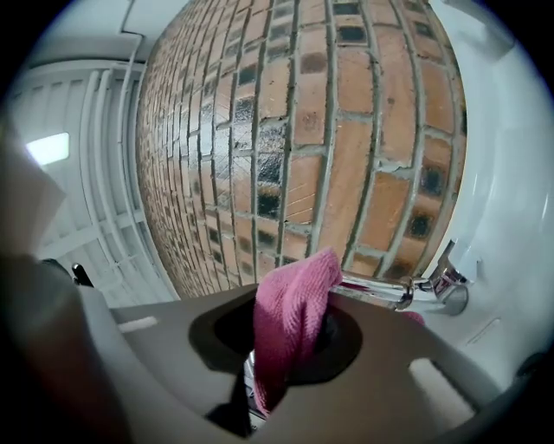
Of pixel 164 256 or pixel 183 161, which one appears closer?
pixel 183 161

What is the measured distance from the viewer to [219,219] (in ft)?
1.06

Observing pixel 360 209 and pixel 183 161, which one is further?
pixel 183 161

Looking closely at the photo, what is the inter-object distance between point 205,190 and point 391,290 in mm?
410

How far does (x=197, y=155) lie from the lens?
0.953 ft

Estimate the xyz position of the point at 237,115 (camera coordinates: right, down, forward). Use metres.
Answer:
(-0.079, -0.198, 0.206)

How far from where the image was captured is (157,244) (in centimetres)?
88.8

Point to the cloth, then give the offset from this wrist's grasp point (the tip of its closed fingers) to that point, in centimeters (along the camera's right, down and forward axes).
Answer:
(290, 325), offset (1.4, 1.5, -3.6)

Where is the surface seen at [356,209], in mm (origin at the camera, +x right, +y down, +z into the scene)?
(111, -15, 172)

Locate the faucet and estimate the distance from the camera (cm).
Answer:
(389, 292), 11.1 cm

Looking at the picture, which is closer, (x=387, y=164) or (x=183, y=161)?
(x=387, y=164)

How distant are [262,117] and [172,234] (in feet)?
2.25

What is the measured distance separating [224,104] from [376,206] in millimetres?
336

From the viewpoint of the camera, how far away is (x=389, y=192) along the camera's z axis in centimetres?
14.4

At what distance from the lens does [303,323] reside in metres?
0.07

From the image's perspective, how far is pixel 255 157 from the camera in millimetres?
219

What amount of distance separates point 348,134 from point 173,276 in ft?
4.86

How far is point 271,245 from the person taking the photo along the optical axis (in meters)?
0.27

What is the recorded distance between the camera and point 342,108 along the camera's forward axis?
0.442 ft
